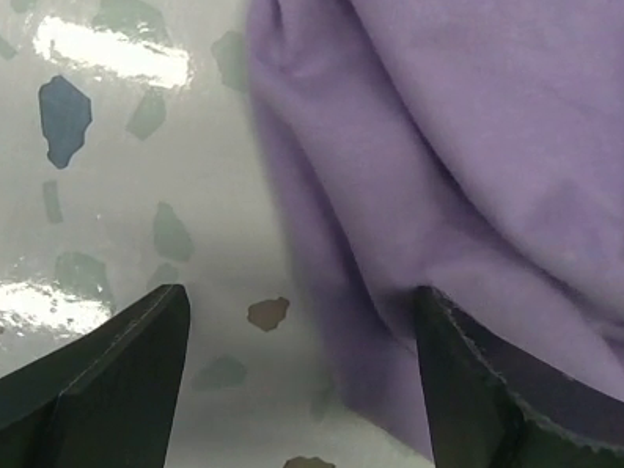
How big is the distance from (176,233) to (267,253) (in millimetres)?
24

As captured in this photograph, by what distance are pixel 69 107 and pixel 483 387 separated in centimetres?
11.6

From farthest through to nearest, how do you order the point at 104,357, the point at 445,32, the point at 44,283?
the point at 44,283 → the point at 445,32 → the point at 104,357

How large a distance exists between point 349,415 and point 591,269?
0.239 ft

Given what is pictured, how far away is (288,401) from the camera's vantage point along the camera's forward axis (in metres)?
0.164

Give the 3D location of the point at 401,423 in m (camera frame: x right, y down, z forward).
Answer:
(0.024, 0.051, 0.167)

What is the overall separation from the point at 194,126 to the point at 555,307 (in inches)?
3.94

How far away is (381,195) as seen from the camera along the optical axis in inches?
5.88

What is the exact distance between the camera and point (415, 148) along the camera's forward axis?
0.489ft

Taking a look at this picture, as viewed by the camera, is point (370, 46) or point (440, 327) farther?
point (370, 46)

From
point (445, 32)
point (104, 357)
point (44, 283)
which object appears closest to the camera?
point (104, 357)

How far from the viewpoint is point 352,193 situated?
0.491 feet

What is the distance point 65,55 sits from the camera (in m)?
0.148

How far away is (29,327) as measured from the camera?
0.507 ft

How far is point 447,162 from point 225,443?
0.092 meters

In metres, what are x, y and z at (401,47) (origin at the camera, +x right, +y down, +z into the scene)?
(0.020, -0.041, 0.132)

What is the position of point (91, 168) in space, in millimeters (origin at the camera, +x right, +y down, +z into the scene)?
(-54, -16, 152)

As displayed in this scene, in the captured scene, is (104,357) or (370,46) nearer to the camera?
(104,357)

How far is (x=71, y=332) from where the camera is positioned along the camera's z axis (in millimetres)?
156

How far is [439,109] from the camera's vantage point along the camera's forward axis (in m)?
0.136

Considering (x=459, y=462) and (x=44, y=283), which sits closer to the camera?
(x=459, y=462)

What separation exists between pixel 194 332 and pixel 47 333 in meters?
0.036

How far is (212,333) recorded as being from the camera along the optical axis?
160 mm
